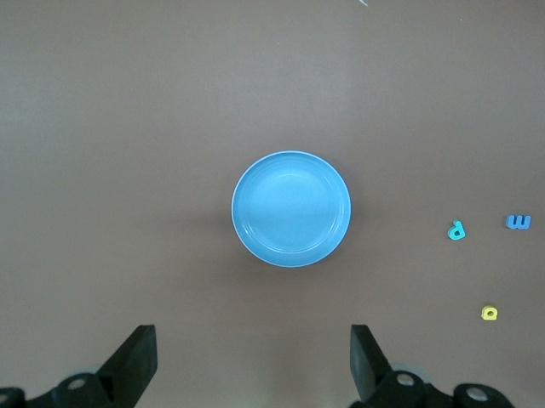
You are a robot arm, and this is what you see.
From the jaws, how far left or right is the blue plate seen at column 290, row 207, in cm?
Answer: right by 3.6
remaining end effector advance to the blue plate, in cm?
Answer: 39.9
